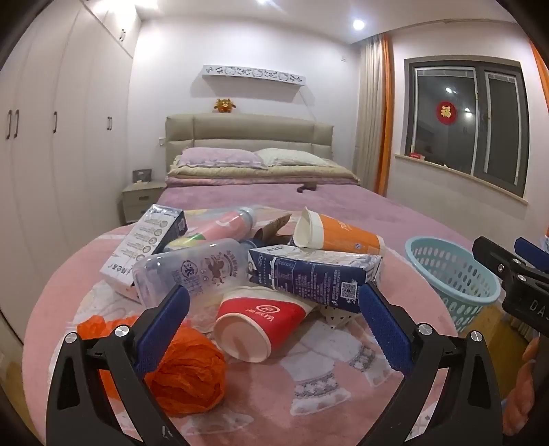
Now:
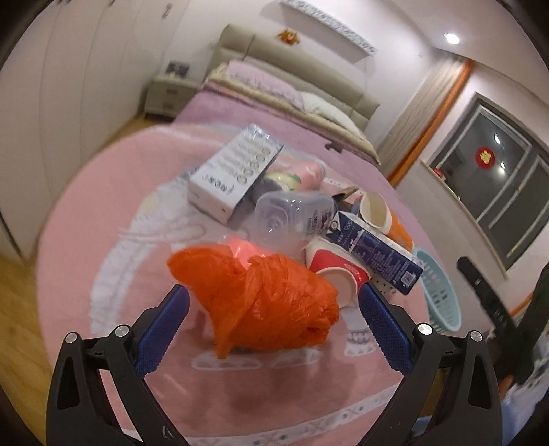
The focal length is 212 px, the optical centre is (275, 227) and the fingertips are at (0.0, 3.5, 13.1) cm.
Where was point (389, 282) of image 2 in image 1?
[331, 305]
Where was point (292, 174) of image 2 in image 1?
[193, 234]
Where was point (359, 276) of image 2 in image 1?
[273, 314]
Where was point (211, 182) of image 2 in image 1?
[115, 268]
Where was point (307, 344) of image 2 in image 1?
[187, 413]
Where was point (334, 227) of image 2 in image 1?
[251, 269]
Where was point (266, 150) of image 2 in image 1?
[163, 222]
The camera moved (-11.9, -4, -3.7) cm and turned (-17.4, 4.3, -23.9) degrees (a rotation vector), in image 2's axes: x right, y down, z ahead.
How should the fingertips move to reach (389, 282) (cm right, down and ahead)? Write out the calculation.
Match in image 1: (331, 305)
Lens distortion: too large to triangulate
Estimated depth ≈ 21.4 cm
Right of the camera ≈ 13.3 cm
Down from the camera ≈ 6.4 cm
Offset = (right, down, depth) - fingertips = (13.3, 6.4, 21.4) - (0.0, 3.5, 13.1) = (13.3, 2.9, 8.3) cm
Is that point where the fingertips would close? no
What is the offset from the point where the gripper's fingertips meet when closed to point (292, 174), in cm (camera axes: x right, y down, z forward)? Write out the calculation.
Match in image 1: (193, 234)
Lens distortion: small
Without the rotation = (193, 234) rotated by (17.4, -4.3, 23.9) degrees = (187, 128)
Shift in x = 187 - 292 = -105 px
Pixels from centre = 187 - 275 = -88 px
Depth = (focal length · move right - pixels from centre · move ahead) / shift = (212 · (-11.9) - (-88) · (-3.7)) / (-105) = (-2522.8 - 325.6) / (-105) = -2848.4 / (-105) = 27.1 cm
Right of the camera ≈ 2.3 cm
Down from the camera ≈ -7.0 cm
Offset = (right, down, depth) - fingertips = (2.3, -7.0, 27.1) - (0.0, 3.5, 13.1) = (2.3, -10.5, 14.0) cm
Is that point where the fingertips would close? no
